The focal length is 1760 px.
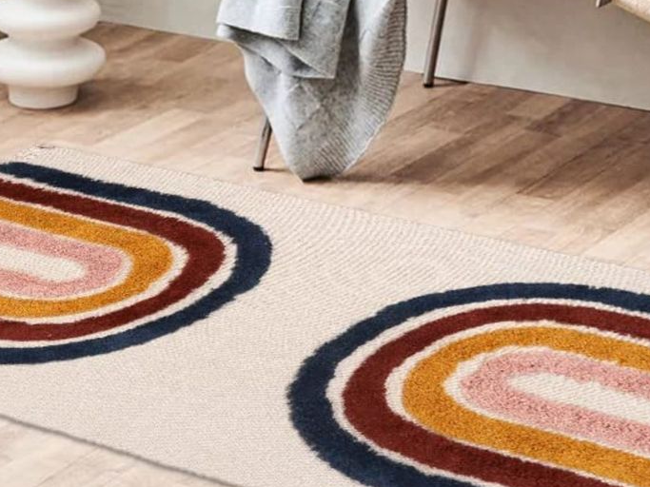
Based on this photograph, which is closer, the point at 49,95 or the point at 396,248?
the point at 396,248

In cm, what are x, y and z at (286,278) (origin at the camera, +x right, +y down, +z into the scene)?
(-6, 5, 260)

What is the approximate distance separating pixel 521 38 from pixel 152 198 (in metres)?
0.91

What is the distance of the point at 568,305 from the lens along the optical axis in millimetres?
2503

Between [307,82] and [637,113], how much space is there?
0.74 m

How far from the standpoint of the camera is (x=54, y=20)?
3.26 m

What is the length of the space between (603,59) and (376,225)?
2.59 feet

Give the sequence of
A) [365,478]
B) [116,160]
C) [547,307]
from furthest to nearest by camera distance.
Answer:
1. [116,160]
2. [547,307]
3. [365,478]

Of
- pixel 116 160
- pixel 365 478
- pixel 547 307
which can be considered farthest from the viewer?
pixel 116 160

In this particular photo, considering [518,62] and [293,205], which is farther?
[518,62]

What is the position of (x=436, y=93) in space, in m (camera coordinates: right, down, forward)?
(0.22, -0.29, 3.45)

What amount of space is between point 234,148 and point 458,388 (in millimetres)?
1024

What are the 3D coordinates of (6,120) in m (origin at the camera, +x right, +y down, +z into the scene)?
(-0.59, -0.23, 3.30)

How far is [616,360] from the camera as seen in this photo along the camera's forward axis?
7.66 ft

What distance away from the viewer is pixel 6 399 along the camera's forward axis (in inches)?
88.1

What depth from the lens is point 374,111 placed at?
295 centimetres

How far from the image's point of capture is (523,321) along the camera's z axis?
2449 mm

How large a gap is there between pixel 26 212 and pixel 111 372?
61cm

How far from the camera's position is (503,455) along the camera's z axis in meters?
2.10

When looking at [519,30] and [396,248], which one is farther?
[519,30]

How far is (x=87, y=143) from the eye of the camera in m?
3.18

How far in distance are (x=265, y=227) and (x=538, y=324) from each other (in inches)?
21.4

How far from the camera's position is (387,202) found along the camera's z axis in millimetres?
2915
